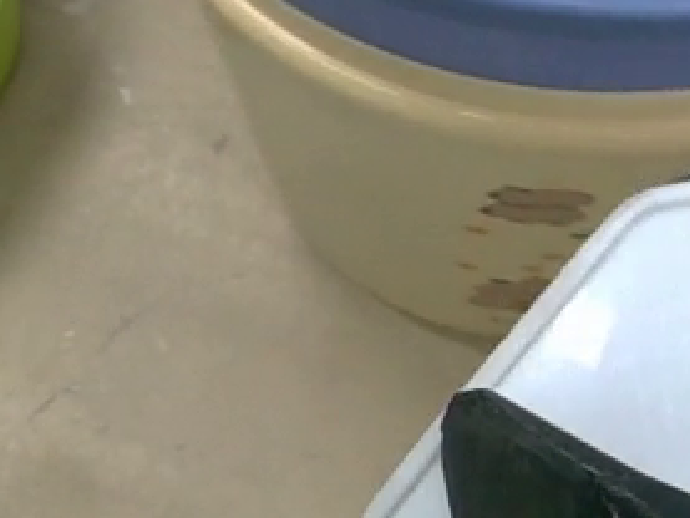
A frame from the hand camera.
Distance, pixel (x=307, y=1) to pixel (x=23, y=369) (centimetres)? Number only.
29.8
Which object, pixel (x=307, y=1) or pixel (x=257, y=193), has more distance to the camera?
pixel (x=257, y=193)
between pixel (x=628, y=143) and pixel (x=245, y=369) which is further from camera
pixel (x=245, y=369)
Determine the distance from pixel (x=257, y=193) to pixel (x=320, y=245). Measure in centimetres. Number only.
5.7
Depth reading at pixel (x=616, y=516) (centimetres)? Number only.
10.4
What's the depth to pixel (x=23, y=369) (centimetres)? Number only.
46.0
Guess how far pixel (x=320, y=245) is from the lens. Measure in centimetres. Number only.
43.6
